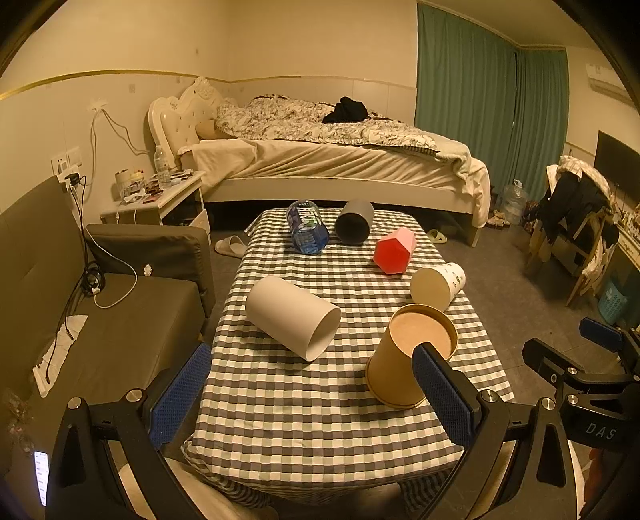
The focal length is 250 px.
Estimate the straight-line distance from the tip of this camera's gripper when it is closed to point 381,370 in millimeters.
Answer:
135

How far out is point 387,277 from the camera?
0.41 m

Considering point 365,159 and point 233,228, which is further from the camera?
point 233,228

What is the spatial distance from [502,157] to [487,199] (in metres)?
2.11

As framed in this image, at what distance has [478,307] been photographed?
3.444ft

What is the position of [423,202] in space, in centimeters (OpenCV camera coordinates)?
(68.0, -43.3, 132.6)

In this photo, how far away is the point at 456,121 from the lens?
218.3cm

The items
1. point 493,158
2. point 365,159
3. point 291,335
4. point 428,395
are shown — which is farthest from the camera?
point 493,158

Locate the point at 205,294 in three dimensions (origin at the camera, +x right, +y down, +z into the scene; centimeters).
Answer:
(-35.7, 7.0, 78.5)

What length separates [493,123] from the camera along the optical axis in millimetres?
2066

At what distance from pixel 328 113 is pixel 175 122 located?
1.14m

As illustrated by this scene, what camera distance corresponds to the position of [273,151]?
122.9cm

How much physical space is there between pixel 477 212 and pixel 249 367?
1.64 meters

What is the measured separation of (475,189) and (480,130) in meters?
1.95

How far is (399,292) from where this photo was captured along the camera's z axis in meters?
0.38

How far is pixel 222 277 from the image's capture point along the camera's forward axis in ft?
3.97

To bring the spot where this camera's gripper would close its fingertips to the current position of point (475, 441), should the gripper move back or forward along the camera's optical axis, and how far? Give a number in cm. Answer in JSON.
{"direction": "back", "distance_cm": 8.5}

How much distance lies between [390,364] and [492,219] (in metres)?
2.33

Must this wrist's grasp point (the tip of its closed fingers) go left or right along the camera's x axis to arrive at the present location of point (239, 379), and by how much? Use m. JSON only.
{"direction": "left", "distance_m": 0.083}

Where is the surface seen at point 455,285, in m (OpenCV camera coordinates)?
(0.214, 0.016, 0.320)

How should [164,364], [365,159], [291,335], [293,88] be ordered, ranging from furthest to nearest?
[293,88]
[365,159]
[164,364]
[291,335]

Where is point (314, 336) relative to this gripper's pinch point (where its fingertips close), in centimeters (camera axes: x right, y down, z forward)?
(0.5, 4.4, 17.6)

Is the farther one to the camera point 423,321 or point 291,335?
point 291,335

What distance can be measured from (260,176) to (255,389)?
49.66 inches

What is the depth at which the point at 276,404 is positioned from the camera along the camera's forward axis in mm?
238

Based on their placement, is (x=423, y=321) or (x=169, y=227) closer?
(x=423, y=321)

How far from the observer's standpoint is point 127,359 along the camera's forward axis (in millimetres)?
468
